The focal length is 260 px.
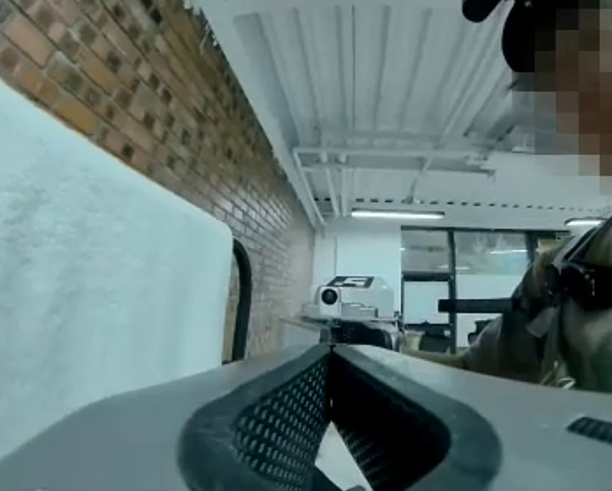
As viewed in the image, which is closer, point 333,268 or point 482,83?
point 482,83

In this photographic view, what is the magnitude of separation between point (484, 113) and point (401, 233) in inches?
99.00

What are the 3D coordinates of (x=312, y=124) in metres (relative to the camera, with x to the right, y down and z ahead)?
(0.046, -1.100, 2.239)

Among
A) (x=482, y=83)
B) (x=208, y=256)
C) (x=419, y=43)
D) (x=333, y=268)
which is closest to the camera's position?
(x=208, y=256)

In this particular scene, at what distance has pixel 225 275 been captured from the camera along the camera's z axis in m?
0.365

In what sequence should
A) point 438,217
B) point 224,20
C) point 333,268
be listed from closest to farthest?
1. point 224,20
2. point 438,217
3. point 333,268

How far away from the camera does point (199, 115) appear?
92.4cm

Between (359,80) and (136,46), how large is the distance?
1.533 metres

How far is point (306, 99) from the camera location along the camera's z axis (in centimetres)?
191.1

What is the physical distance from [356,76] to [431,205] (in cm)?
300.0

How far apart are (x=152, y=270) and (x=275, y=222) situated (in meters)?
1.850

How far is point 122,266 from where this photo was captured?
0.662 feet

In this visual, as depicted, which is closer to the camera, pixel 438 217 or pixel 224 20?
pixel 224 20

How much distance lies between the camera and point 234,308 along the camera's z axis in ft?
4.530

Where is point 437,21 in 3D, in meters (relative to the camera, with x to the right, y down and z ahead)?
(0.728, -1.254, 1.075)

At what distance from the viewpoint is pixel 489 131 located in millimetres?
1966

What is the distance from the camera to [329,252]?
4035mm

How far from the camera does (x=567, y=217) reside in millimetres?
3618

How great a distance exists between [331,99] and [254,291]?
1.547 meters

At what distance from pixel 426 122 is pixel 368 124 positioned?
0.520 meters

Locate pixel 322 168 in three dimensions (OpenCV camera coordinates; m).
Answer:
(0.153, -0.729, 2.409)

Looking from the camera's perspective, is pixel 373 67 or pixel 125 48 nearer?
pixel 125 48

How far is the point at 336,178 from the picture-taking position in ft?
9.377
